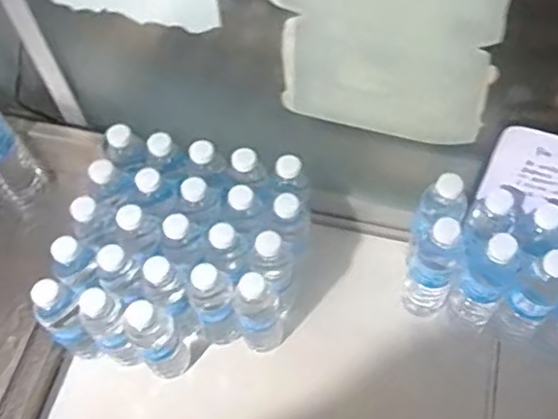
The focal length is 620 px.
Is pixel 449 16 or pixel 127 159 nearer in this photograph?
pixel 449 16

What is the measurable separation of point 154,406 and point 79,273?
0.680 feet

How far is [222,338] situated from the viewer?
86.1 cm

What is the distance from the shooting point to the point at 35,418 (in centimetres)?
82.1

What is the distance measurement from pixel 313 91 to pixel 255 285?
9.36 inches

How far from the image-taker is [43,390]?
83.4 centimetres

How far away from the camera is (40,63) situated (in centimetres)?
85.3

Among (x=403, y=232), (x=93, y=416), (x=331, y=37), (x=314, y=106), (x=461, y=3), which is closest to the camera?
(x=461, y=3)

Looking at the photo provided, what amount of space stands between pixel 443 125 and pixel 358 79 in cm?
11.5

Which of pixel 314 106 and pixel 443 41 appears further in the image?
pixel 314 106

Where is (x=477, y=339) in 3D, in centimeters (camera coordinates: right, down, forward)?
(27.9, 18.2, 83.2)

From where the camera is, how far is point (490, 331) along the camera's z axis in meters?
0.847

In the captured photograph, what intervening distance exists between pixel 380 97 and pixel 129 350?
0.444 meters

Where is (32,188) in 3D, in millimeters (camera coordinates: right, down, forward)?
(-366, -30, 958)

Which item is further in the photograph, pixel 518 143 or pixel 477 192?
pixel 477 192

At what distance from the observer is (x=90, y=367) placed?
851 mm

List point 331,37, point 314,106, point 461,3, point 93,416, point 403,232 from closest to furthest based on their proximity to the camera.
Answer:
point 461,3 < point 331,37 < point 314,106 < point 93,416 < point 403,232

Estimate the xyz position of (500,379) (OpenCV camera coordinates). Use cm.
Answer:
(31.8, 24.4, 84.9)

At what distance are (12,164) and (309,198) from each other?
40.9cm

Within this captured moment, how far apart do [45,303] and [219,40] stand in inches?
16.88

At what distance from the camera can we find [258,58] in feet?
2.991

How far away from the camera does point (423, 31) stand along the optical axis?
0.620 metres

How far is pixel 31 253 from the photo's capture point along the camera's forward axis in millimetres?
917
